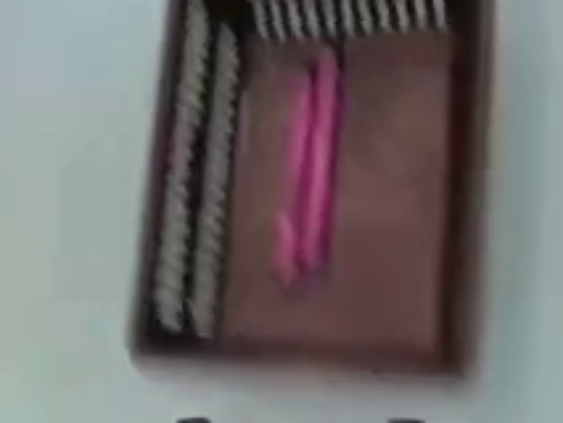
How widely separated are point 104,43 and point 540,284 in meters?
0.224

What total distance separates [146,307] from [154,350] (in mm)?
15

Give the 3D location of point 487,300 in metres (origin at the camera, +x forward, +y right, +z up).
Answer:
(0.329, 0.078, -0.034)

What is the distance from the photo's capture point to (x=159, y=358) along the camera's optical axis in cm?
29.3

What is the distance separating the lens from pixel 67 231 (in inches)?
14.94

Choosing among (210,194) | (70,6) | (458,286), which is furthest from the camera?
(70,6)

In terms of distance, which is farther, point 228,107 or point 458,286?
point 228,107

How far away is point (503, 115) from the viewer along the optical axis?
1.163ft

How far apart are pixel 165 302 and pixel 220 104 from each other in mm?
90

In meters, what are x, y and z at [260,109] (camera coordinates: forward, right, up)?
(0.365, -0.010, 0.042)

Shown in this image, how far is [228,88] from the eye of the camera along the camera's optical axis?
1.165 feet

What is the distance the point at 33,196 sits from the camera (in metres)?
0.389

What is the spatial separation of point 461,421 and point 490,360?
2.5 cm

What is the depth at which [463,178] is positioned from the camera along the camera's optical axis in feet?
1.013

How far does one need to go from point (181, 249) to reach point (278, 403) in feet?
0.235

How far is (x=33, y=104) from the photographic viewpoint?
40.6 cm

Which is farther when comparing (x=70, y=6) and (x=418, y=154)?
(x=70, y=6)

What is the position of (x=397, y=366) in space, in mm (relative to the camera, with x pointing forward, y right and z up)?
(307, 41, -56)

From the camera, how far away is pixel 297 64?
362 millimetres

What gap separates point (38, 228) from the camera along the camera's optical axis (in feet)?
1.255

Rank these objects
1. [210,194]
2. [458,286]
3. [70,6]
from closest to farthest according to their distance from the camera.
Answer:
[458,286], [210,194], [70,6]

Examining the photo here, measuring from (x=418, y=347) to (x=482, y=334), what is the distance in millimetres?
24
